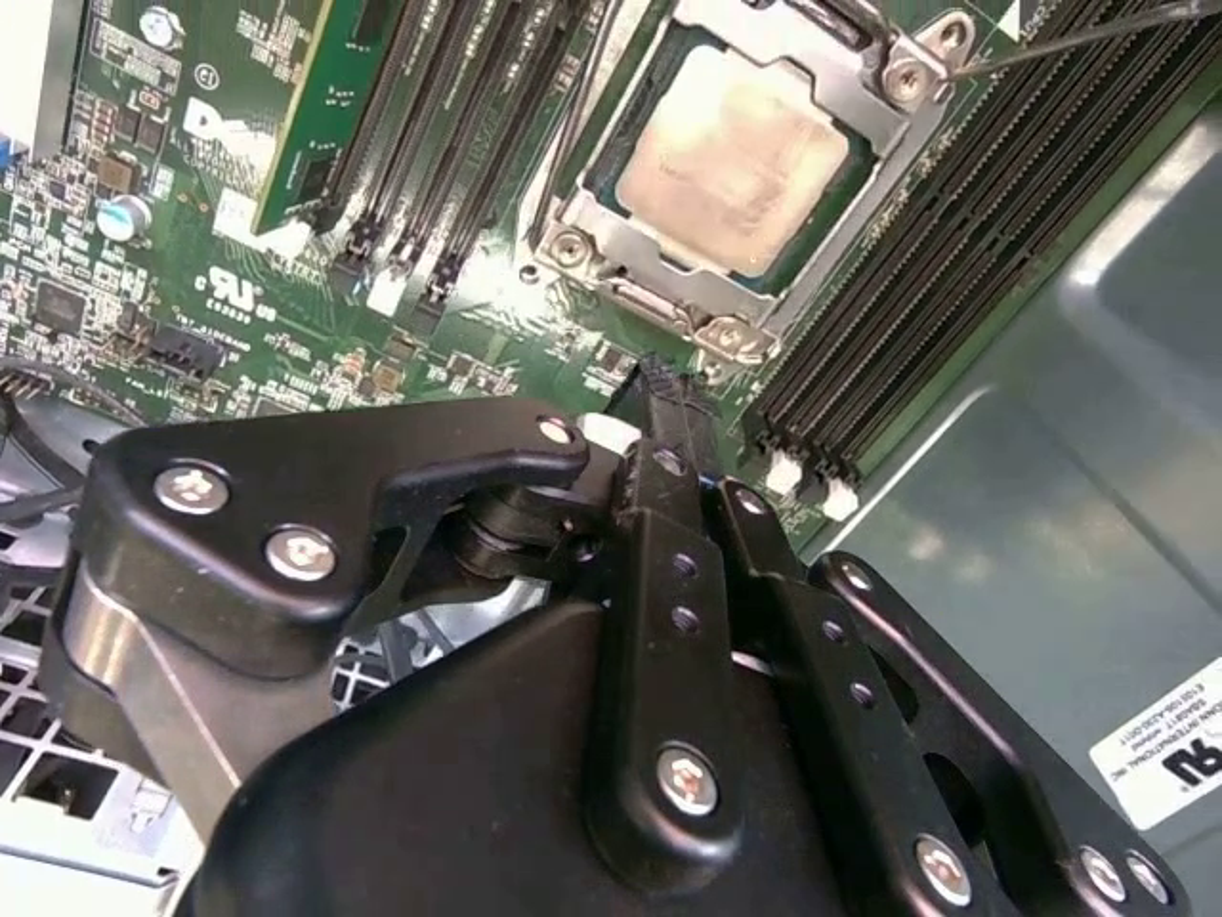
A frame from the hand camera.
Question: Width of the chip at 732,167 please.
Answer: About 43 millimetres.

Question: If I'm looking through this camera, how far away is the chip at 732,167?
Answer: About 170 millimetres.

